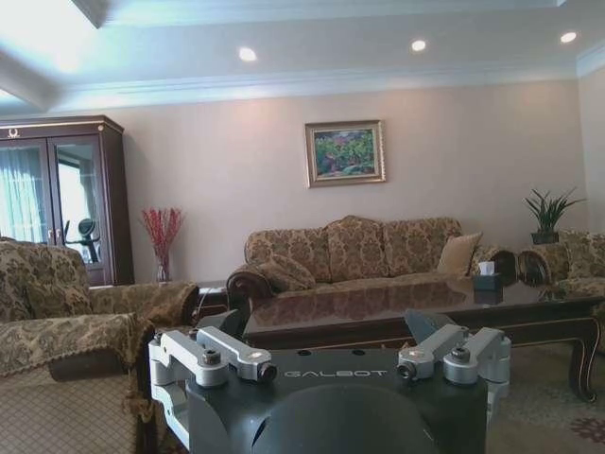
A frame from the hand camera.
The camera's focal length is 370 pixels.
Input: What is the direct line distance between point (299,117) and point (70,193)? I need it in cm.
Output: 221.8 cm.
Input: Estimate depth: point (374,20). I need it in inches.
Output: 113.7 in.
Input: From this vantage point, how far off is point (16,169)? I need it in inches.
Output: 125.9 in.
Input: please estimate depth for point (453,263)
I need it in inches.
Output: 126.0 in.
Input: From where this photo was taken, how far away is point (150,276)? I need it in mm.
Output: 3565 mm.
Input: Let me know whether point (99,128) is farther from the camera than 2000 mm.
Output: Yep.
